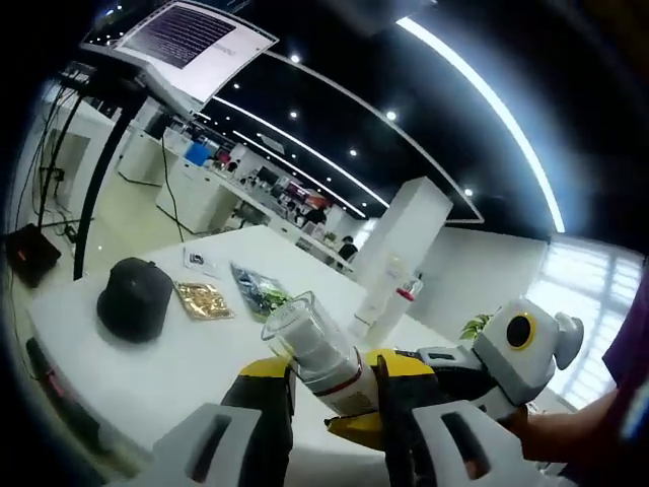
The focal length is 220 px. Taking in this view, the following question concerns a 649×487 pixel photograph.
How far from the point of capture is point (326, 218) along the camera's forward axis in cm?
449.4

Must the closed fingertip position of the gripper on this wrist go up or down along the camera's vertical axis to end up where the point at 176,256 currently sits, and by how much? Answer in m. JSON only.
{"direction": "up", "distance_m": 0.052}

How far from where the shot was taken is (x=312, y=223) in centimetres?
359.0

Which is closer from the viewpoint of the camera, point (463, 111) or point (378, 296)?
point (378, 296)

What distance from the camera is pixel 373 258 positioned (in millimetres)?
2968

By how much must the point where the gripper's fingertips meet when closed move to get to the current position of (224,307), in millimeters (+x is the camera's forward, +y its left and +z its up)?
(91, 121, -7)

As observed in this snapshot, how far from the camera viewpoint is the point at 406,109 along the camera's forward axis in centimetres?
204.3

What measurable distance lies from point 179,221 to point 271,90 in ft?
9.739

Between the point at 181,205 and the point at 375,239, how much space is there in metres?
2.783

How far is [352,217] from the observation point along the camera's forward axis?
511.3 centimetres

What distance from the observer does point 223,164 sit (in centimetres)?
464.3

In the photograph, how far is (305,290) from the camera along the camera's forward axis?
0.491 metres

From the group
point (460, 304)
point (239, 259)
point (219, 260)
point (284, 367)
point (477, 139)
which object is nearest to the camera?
point (284, 367)

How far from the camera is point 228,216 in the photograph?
3.050m

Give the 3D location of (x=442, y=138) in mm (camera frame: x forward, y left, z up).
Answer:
(2108, -1340, 1464)

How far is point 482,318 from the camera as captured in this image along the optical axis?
3.545 ft

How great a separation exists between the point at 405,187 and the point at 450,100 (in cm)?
190.2

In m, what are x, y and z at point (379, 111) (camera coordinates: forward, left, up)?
(2.288, -0.597, 1.906)

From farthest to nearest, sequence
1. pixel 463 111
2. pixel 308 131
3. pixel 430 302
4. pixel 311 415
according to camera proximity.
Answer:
pixel 308 131, pixel 430 302, pixel 463 111, pixel 311 415

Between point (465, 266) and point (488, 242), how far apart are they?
55.1cm

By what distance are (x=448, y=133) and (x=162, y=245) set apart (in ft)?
10.627

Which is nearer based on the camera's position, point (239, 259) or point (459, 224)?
point (239, 259)

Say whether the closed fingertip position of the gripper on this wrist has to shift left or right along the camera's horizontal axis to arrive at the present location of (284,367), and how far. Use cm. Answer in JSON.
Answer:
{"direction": "left", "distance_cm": 2.0}

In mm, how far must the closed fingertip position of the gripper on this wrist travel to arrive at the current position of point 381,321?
320

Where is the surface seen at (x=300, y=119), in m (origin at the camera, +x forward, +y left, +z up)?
(3.649, 0.673, 2.778)

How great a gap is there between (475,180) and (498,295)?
5.186 feet

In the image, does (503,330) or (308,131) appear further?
(308,131)
